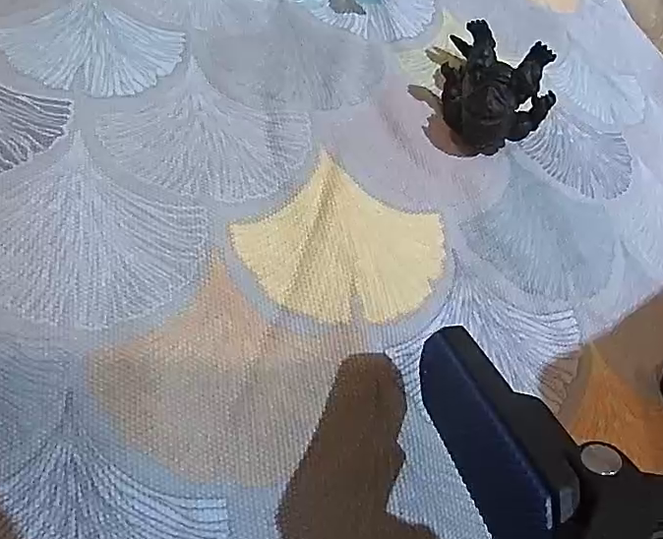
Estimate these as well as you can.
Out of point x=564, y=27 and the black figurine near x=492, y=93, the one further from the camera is point x=564, y=27.
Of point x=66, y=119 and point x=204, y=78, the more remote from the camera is point x=204, y=78.
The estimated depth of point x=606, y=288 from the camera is 16.8 centimeters.
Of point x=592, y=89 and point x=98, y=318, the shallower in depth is point x=98, y=318.
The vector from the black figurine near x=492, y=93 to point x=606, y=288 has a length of 6.7 centimeters.
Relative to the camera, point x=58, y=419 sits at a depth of 10.7 centimeters.
